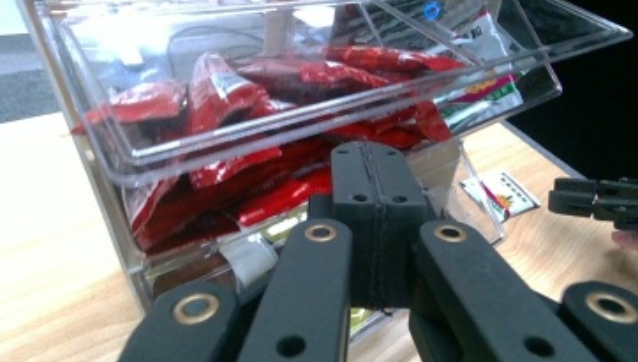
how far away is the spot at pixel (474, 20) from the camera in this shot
About 24.3 cm

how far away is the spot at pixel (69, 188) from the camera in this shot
About 37.2 cm

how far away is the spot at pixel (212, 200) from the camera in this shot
About 11.2 cm

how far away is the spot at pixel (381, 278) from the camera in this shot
About 9.1 cm

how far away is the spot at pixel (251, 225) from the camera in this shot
About 11.7 cm

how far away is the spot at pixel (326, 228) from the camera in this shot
About 8.0 cm

